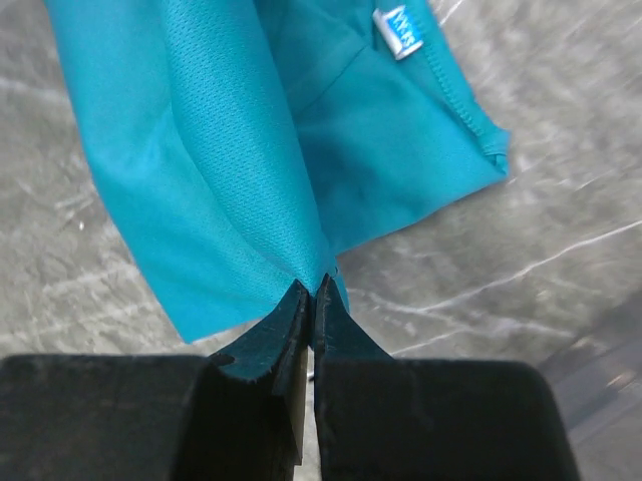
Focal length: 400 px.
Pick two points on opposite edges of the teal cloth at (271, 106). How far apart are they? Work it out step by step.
Real size ≈ 19.0 cm
Endpoints: (96, 183), (440, 32)
Size in the image = √((440 − 96)² + (183 − 32)²) = 376 px
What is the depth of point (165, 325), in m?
0.271
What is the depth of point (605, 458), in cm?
23.9
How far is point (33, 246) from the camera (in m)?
0.277
